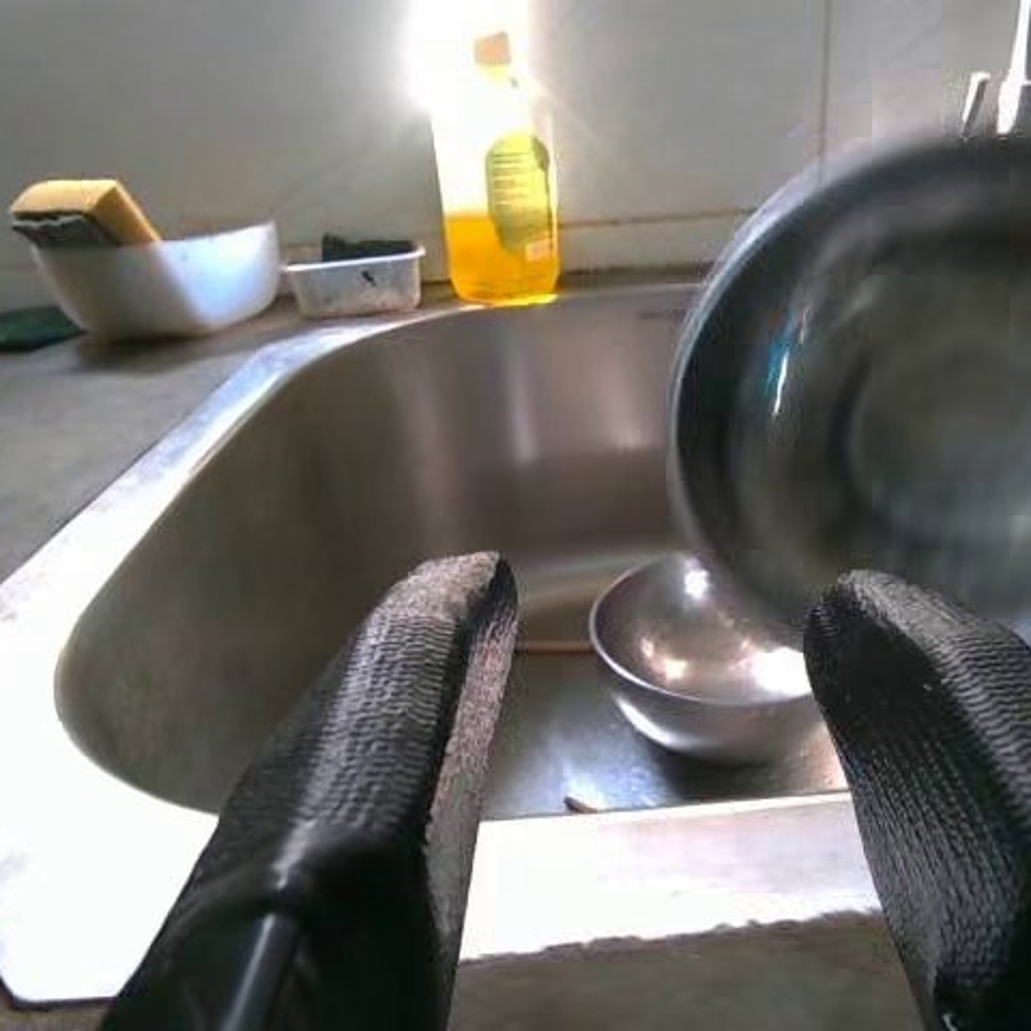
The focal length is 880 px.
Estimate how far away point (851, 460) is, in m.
0.231
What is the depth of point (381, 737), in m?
0.063
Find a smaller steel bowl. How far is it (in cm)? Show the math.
Position in the image: (703, 669)
Edges: (602, 597), (798, 743)
Span in the image = sqrt((798 - 602)^2 + (743 - 597)^2) = 244 px
Actual span: about 12.9 cm
Distance = focal length * actual span / span in the image = 880 * 12.9 / 244 = 46.5 cm
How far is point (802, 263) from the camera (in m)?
0.225
